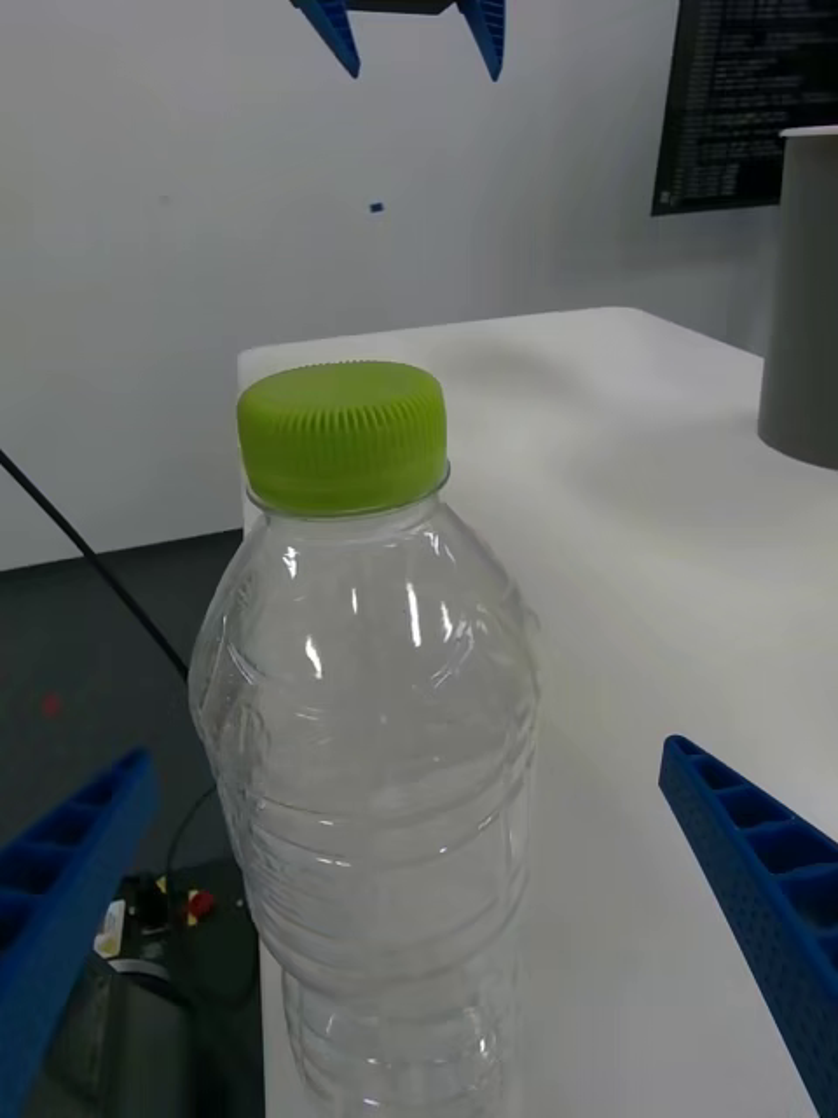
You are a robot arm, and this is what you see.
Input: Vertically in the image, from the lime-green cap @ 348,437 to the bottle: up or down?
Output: down
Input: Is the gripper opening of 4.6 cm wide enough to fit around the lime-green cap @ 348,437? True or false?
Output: true
